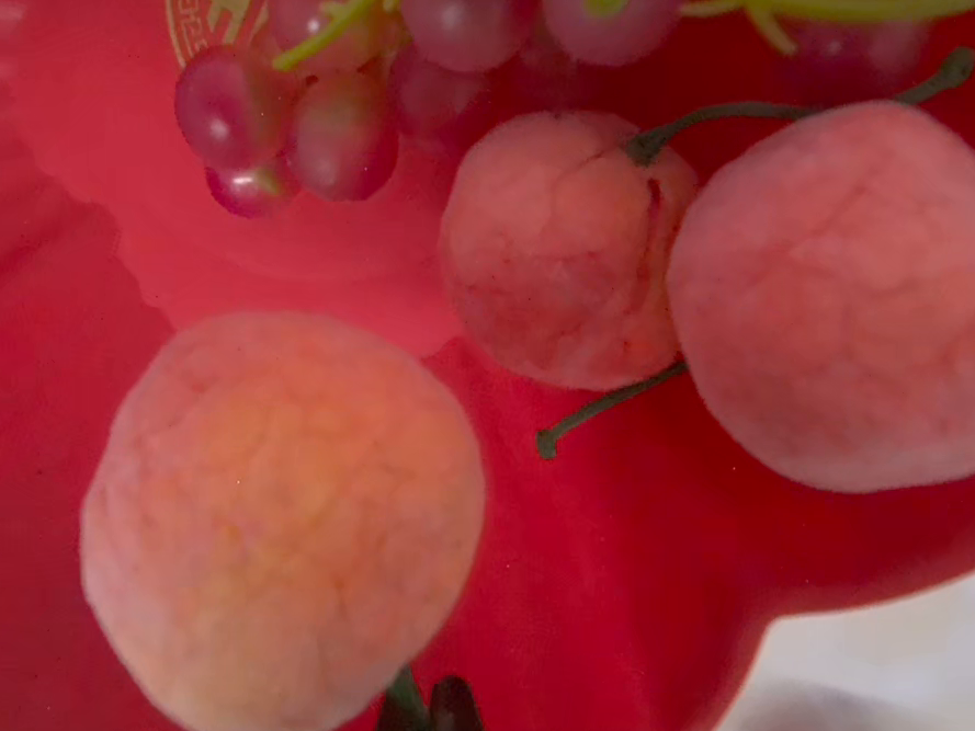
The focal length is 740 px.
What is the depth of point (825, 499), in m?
0.10
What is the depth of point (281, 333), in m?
0.07
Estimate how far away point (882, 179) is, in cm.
7.2
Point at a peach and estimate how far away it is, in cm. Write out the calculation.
Location: (284, 509)
Edge pixels: (102, 461), (454, 604)
Apparent span = sqrt((454 - 102)**2 + (604 - 461)**2) = 380 px
Physical span ~ 3.6 cm
Distance = focal length * physical span / apparent span = 740 * 3.6 / 380 = 7.0 cm
